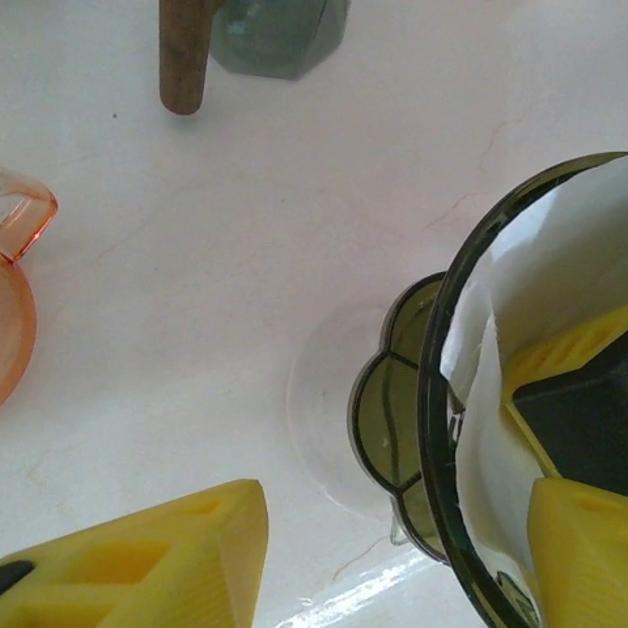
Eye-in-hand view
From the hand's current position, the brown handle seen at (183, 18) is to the left.
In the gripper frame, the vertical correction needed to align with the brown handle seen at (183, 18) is 9cm up.
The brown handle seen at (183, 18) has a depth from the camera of 19cm.
